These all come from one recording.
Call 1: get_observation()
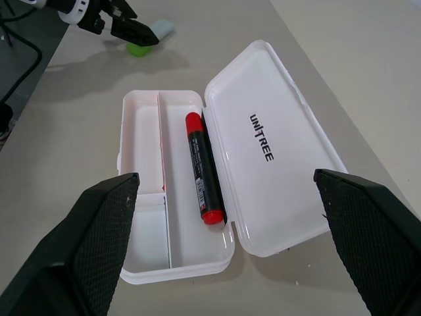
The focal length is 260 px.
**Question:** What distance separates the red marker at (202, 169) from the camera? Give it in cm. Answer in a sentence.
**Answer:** The depth is 23.2cm.

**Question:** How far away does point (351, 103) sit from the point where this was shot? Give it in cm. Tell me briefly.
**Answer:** 33.9cm.

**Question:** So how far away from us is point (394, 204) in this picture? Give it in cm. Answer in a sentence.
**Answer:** Point (394, 204) sits about 6.8cm away.

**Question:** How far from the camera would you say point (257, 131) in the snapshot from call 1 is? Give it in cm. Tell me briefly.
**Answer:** Depth: 22.8cm.

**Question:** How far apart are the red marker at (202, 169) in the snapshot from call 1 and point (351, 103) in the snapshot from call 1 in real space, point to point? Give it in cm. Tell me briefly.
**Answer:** 23.6cm or so.

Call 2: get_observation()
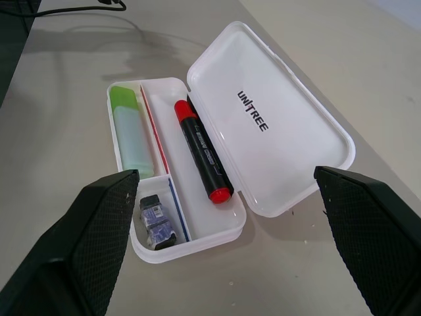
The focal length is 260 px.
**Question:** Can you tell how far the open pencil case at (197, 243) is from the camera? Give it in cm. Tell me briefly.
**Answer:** About 18.6cm from the camera.

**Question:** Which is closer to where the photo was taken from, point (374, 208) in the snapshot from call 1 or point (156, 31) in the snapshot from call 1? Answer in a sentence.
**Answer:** Point (374, 208) in the snapshot from call 1 is closer to the camera.

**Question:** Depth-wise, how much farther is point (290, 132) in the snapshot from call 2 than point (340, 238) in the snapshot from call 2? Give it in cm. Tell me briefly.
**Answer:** Roughly 12.1cm farther from the camera.

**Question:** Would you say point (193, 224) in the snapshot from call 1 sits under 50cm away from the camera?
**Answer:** yes

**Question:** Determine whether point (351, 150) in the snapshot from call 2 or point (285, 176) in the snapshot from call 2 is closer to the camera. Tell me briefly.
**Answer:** Should be point (351, 150) in the snapshot from call 2.

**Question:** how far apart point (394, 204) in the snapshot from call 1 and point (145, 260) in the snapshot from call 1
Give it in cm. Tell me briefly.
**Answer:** roughly 16.8cm

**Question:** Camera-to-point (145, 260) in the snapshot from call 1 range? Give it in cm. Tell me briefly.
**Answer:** About 19.1cm.

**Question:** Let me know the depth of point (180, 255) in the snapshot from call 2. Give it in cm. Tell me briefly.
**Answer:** 18.5cm from the camera.

